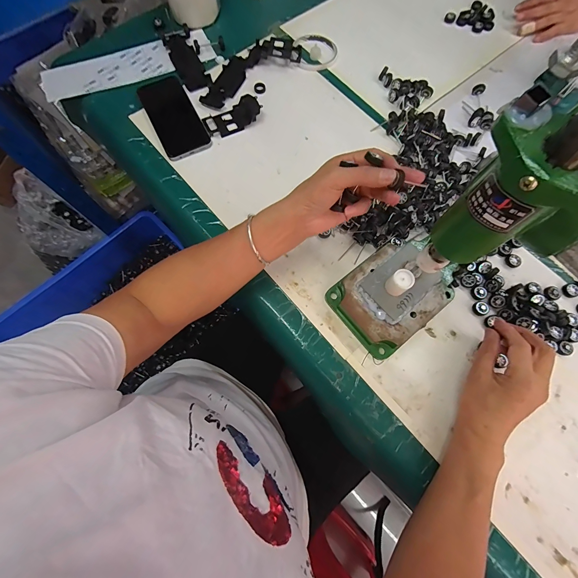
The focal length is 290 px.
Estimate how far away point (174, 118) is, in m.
0.487
